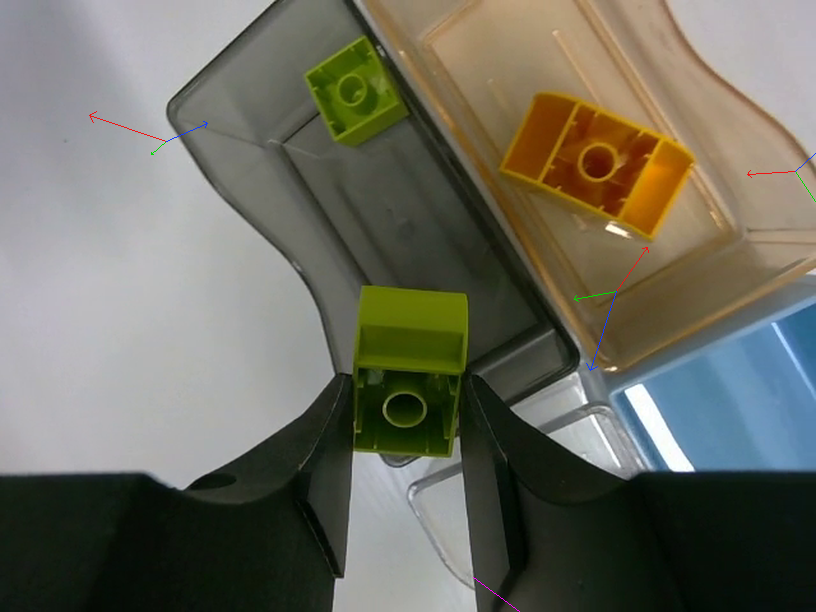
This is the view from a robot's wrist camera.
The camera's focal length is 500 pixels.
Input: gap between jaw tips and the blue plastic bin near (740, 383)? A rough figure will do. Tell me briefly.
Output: 15 centimeters from the fingertips.
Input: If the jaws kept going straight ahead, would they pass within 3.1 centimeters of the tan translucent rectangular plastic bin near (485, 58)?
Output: No.
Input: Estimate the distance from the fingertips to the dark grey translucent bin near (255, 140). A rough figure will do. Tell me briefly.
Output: Estimated at 15 centimeters.
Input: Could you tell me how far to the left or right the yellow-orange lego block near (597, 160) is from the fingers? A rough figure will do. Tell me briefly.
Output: Estimate: 7 centimeters to the right.
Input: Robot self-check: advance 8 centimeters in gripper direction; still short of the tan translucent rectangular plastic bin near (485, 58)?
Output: Yes.
